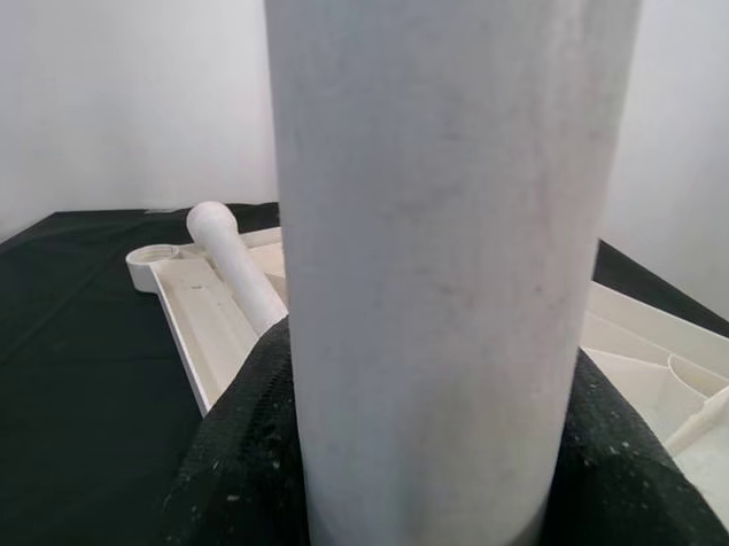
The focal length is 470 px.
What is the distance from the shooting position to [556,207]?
5.8 cm

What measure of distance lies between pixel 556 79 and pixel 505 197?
0.015 m

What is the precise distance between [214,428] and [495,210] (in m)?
0.046

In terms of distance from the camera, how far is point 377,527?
5.9cm

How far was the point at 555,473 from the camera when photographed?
0.062 m

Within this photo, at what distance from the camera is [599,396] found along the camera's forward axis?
63 mm

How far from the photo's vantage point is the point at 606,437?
5.9cm

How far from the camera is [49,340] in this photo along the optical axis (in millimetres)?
391

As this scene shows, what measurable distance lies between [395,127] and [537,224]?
0.071 ft

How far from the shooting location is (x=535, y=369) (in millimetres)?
56

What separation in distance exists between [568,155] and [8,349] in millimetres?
453

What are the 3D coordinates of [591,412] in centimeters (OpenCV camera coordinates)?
(3.0, 1.8, 6.1)

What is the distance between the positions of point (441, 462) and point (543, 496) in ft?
0.057

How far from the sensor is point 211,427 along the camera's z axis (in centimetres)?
6.1

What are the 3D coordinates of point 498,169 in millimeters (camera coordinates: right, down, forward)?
(16, -13, 56)

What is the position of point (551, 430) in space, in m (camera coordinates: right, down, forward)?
(0.024, 0.020, 0.059)

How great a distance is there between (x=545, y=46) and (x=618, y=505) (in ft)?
0.176

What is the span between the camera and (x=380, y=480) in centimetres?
5.7
